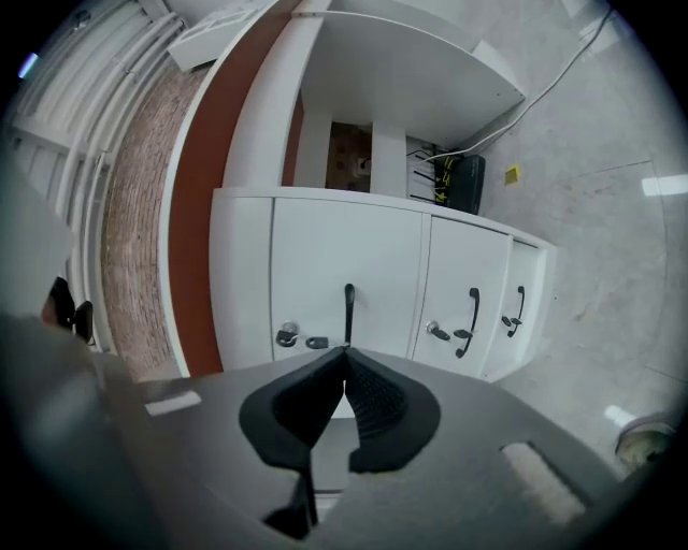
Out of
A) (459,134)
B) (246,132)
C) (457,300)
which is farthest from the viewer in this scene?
(459,134)

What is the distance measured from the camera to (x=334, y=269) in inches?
7.04

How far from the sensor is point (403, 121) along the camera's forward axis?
0.531 m

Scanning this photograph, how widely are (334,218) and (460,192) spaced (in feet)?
2.400

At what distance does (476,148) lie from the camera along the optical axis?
0.489m

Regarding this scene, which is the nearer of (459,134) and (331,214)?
(331,214)

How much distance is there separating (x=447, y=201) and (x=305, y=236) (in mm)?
795

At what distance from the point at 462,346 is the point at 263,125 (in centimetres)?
44.0

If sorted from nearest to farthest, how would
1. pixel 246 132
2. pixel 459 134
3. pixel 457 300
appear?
pixel 246 132, pixel 457 300, pixel 459 134

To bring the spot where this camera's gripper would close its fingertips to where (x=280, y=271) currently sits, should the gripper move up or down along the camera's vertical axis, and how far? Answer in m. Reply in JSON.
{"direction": "up", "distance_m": 0.049}

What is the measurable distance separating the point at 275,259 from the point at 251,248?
29 millimetres

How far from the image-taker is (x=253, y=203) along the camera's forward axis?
6.08 inches

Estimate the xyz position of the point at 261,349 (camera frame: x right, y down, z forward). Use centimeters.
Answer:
(-10.0, 10.0, 17.5)

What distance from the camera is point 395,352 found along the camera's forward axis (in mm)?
209

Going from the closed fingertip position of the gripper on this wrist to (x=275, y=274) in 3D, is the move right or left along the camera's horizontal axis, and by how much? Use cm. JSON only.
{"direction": "left", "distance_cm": 6.7}

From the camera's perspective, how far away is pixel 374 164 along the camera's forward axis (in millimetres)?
600

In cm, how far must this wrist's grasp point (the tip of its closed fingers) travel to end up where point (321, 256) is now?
9.7

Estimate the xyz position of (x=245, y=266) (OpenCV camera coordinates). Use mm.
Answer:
(-106, -1, 161)

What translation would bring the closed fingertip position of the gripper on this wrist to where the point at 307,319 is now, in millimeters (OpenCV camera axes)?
(-35, 7, 75)

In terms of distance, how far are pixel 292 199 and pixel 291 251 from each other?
0.056 m

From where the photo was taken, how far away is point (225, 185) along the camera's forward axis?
0.504ft

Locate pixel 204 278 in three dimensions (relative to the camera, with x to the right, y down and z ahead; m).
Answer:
(-0.159, 0.013, 0.153)

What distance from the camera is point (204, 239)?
149mm

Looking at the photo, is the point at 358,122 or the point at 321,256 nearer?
the point at 321,256

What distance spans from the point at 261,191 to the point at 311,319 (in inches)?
5.98

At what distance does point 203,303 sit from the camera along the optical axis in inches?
5.98
